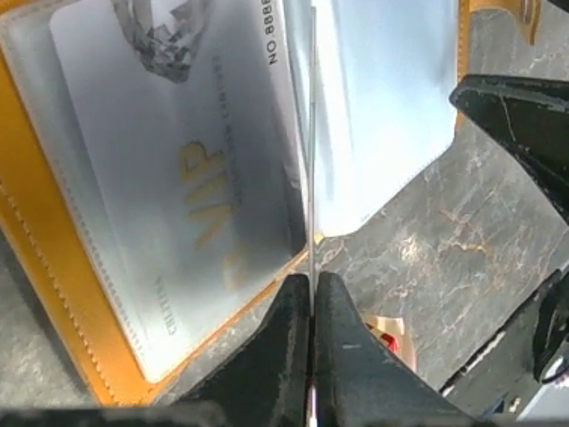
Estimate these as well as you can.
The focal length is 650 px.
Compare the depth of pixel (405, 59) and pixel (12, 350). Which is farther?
Looks like pixel (405, 59).
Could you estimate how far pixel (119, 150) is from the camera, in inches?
5.0 in.
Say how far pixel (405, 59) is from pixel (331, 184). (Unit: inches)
Around 1.6 in, point to point.
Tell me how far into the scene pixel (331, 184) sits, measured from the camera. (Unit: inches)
Somewhere near 7.1 in.
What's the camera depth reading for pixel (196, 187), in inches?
Roughly 5.8 in.
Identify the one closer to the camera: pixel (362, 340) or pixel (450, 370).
It looks like pixel (362, 340) is nearer.
